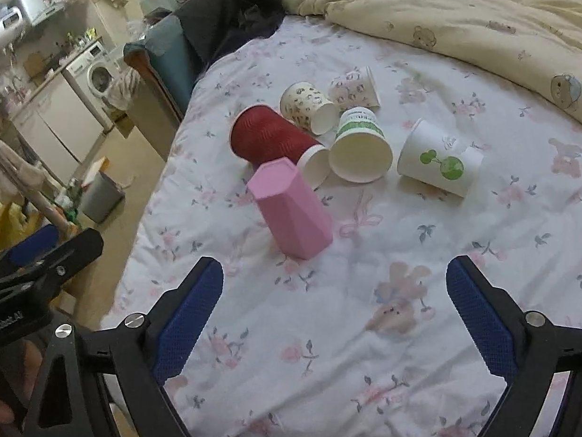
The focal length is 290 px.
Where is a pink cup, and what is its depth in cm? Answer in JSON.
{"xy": [294, 215], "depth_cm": 26.8}
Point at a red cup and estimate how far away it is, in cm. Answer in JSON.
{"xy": [263, 136], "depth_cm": 35.7}
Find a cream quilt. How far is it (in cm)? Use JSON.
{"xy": [559, 23], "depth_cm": 38.5}
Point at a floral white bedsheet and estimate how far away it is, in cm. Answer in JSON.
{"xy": [287, 383], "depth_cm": 20.9}
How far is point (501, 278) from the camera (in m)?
0.228
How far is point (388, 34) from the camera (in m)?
0.563
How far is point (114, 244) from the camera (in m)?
1.120
